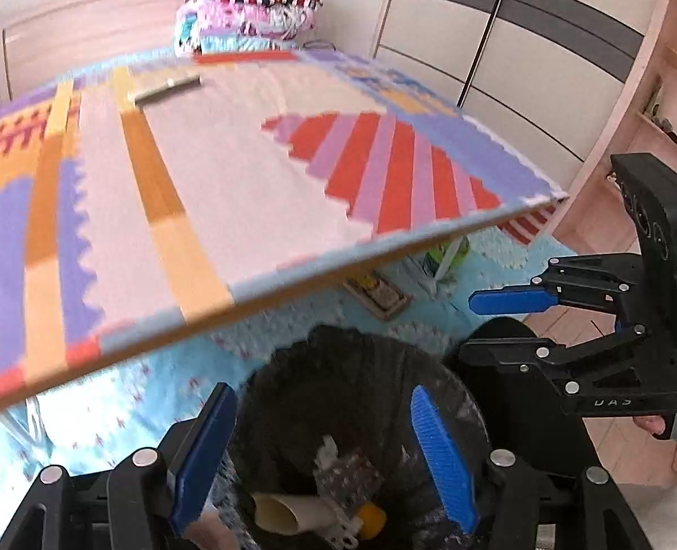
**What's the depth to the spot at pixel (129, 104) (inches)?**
11.7 in.

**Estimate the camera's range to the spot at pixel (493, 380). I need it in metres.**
0.388 m.

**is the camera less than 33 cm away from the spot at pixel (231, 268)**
Yes.

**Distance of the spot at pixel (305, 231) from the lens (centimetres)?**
21.3 cm.

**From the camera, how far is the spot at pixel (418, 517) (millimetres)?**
279 mm.

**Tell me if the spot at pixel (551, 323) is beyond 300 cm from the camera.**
No.

